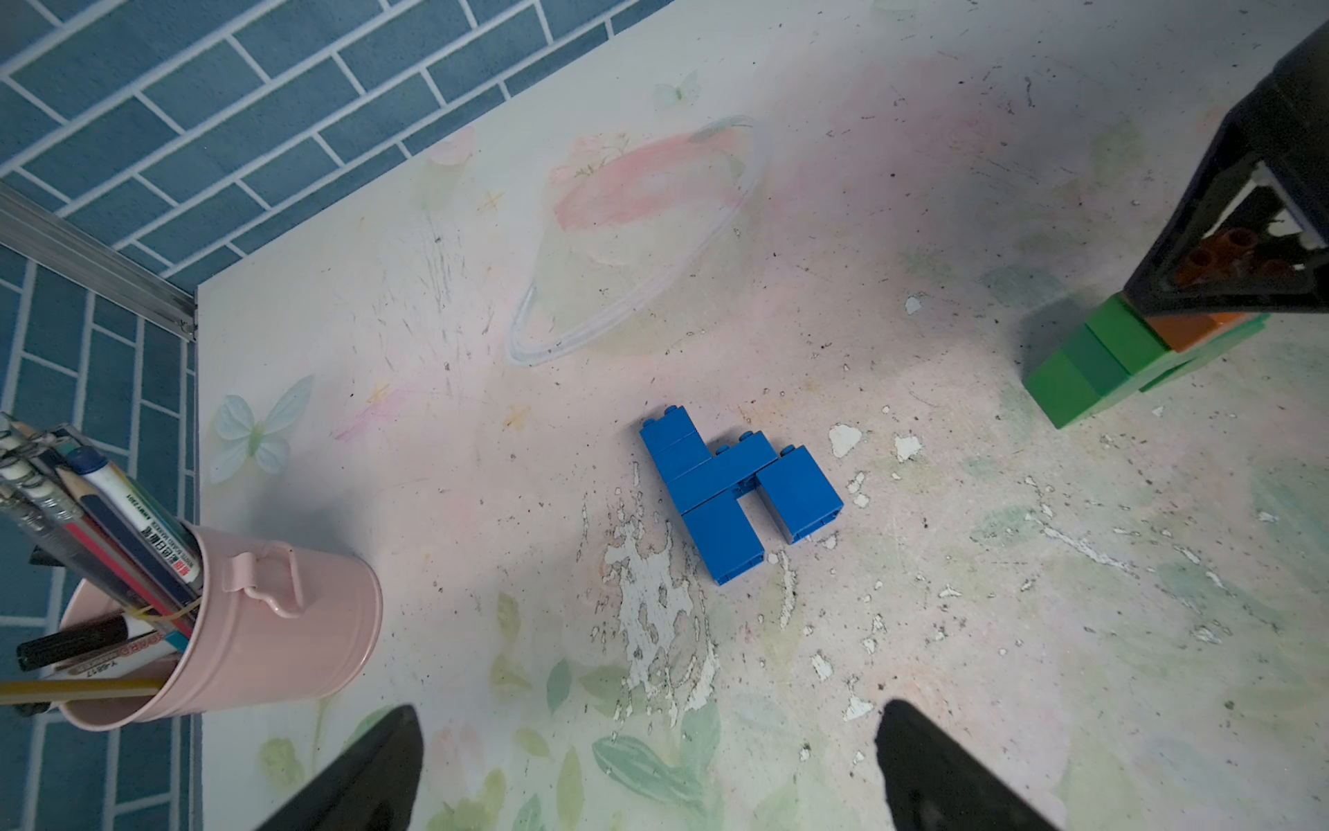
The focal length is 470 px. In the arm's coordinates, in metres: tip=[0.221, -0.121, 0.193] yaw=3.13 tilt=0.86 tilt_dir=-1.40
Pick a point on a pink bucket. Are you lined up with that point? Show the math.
Pink bucket: at (237, 627)
Where the gripper would land if lowered straight down: (716, 664)
Error right in the image ≈ -0.235 m
Error up in the image ≈ 0.018 m
Image right, in the arm's axes = (cos(yaw), sin(yaw)) = (cos(3.13), sin(3.13)) = (-1.000, 0.012)
Image up, in the arm's axes = (-sin(yaw), cos(yaw)) = (-0.012, -1.000)
Move = error right * image right + error up * image up = -0.235 * (-1.000, 0.012) + 0.018 * (-0.012, -1.000) = (0.235, -0.021) m
New position = tip + move = (0.221, -0.121) + (0.235, -0.021) = (0.456, -0.142) m
Length of the move = sqrt(0.235^2 + (-0.021)^2) = 0.236 m
Lined up (within 0.02 m)? 0.236 >= 0.02, so no
